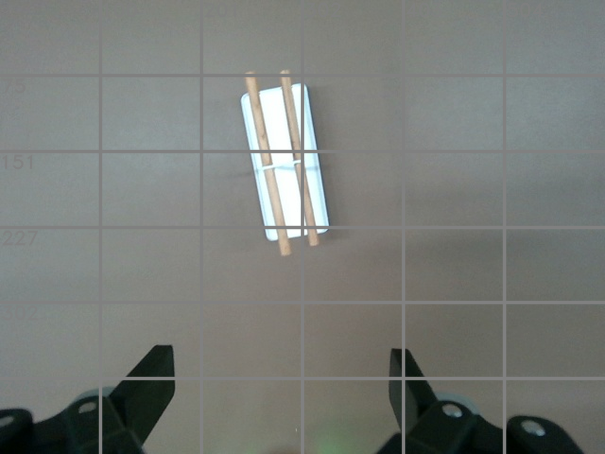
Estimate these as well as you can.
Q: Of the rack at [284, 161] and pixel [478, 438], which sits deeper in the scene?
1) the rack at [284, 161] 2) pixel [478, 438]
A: 1
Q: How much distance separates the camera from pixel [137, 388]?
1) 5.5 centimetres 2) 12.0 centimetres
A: 2
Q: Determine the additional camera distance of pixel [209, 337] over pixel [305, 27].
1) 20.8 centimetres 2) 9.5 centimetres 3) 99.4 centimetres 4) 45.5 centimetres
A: 2
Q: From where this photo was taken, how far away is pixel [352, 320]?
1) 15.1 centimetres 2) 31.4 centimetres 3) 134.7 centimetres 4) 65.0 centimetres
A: 4
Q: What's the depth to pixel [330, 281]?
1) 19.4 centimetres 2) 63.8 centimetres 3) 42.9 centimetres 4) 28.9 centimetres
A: 2
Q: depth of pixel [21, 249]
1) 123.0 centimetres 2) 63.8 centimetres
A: 2
